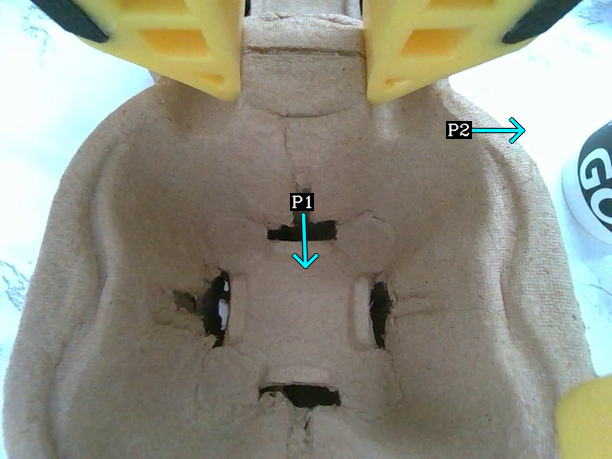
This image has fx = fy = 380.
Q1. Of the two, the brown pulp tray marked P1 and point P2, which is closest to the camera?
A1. the brown pulp tray marked P1

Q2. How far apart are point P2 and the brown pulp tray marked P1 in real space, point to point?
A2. approximately 164 mm

